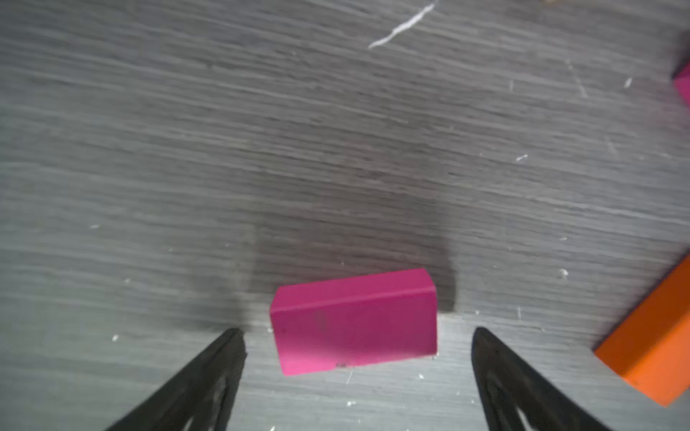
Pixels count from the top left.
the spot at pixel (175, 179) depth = 8.4 cm
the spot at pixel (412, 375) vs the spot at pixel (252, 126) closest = the spot at pixel (252, 126)
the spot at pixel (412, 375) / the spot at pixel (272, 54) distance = 13.3 cm
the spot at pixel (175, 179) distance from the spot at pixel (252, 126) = 3.3 cm
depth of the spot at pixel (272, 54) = 7.6 cm
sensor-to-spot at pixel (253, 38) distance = 7.5 cm
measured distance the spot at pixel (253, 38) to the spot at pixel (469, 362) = 14.8 cm
